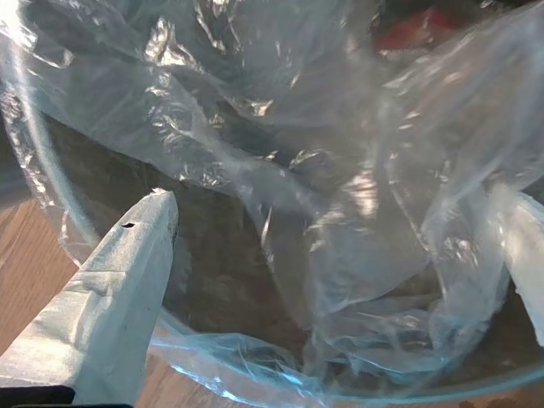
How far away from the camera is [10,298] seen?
1.675 ft

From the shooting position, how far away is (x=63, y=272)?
1.613ft

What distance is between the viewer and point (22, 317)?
20.37 inches

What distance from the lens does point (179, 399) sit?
0.53 metres

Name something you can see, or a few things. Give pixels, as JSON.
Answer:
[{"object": "clear crinkled trash bag", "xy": [282, 112]}]

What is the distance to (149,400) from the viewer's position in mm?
539

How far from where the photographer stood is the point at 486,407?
0.49 metres

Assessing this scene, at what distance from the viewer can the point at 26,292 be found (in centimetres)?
50.5
